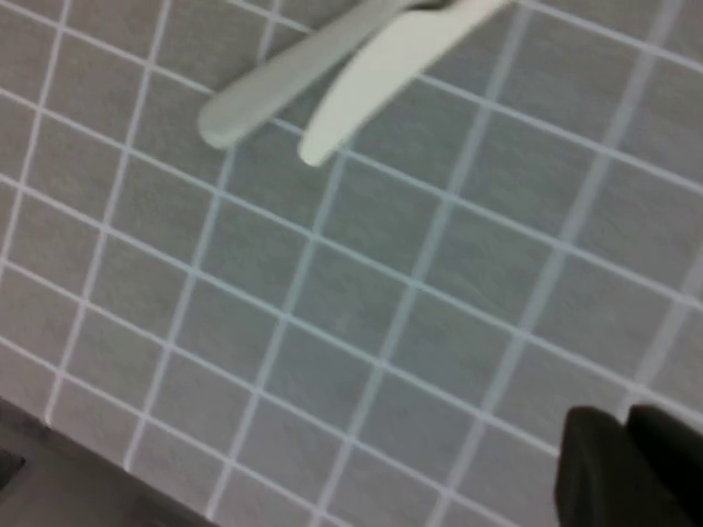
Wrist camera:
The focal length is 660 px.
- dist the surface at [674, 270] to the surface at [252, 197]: 181 mm
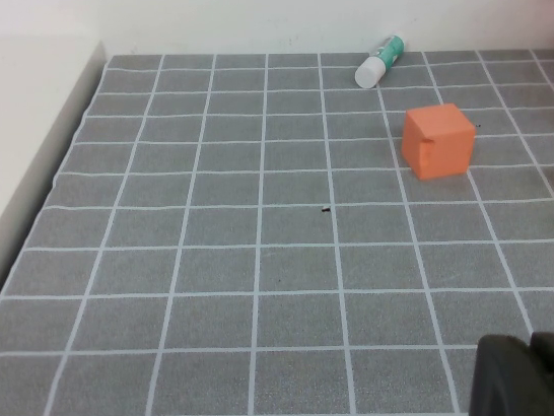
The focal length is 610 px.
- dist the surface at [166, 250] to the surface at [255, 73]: 235 mm
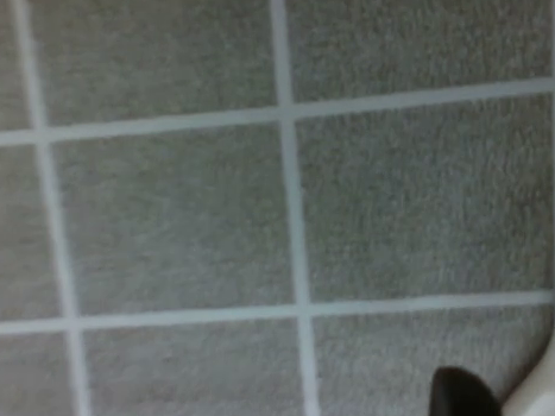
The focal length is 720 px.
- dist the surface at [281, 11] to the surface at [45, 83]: 47 mm
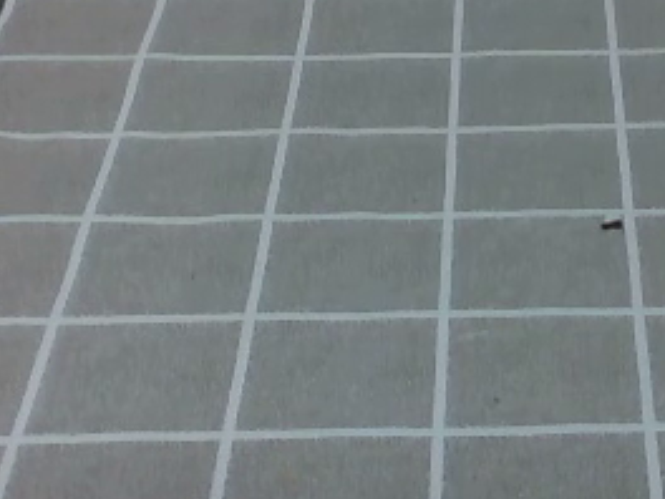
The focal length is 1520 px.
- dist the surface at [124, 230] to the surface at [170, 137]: 43 mm
